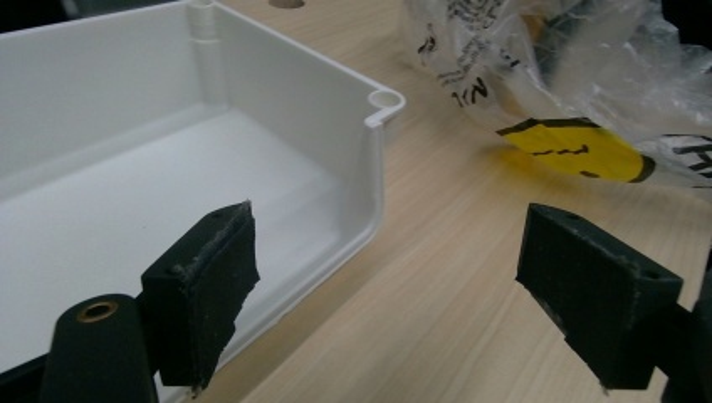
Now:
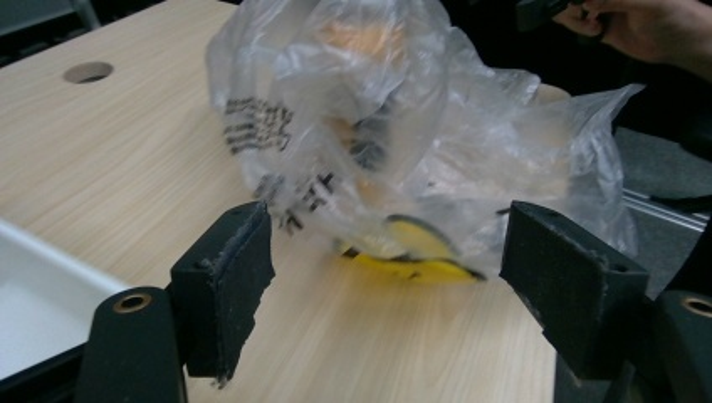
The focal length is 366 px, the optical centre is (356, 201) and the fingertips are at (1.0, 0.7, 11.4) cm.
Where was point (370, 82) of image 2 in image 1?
out of view
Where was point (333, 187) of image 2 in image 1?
[524, 66]
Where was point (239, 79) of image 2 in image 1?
out of view
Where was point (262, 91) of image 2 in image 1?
out of view
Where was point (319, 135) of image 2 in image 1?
[517, 25]
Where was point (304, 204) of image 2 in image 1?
[496, 74]
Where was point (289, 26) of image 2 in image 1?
out of view
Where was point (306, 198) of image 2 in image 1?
[499, 71]
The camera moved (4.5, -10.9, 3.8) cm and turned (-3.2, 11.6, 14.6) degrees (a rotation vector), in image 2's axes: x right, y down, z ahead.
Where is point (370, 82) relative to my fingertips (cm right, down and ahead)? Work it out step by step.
In image 1: out of view, so can't triangulate
Estimated depth ≈ 19.9 cm
Right of the camera = (x - centre x) * depth / focal length = (370 - 356) * 19.9 / 366 = 0.8 cm
Down from the camera = (y - centre y) * depth / focal length = (82 - 201) * 19.9 / 366 = -6.5 cm
From the fingertips = (right, down, depth) - fingertips = (0.8, -6.5, 19.9) - (1.0, 0.7, 11.4) = (-0.2, -7.2, 8.5) cm
Is that point where the fingertips would close? no
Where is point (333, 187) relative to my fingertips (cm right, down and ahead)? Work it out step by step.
In image 1: (524, 66)
Lens distortion: small
Corrected for the turn = (524, 66) rotated by (3.2, -11.6, -14.6) degrees = (405, 23)
Shift in y = 23 - 187 = -164 px
Pixels from centre = 23 - 201 = -178 px
Depth = (focal length * move down - pixels from centre * move ahead) / shift = (366 * (-10.9) - (-178) * 3.8) / (-164) = (-3989.4 - (-676.4)) / (-164) = -3313 / (-164) = 20.2 cm
Right of the camera = (x - centre x) * depth / focal length = (333 - 356) * 20.2 / 366 = -1.3 cm
Down from the camera = (y - centre y) * depth / focal length = (187 - 201) * 20.2 / 366 = -0.8 cm
From the fingertips = (right, down, depth) - fingertips = (-1.3, -0.8, 20.2) - (1.0, 0.7, 11.4) = (-2.3, -1.5, 8.8) cm
Is that point where the fingertips would close? no
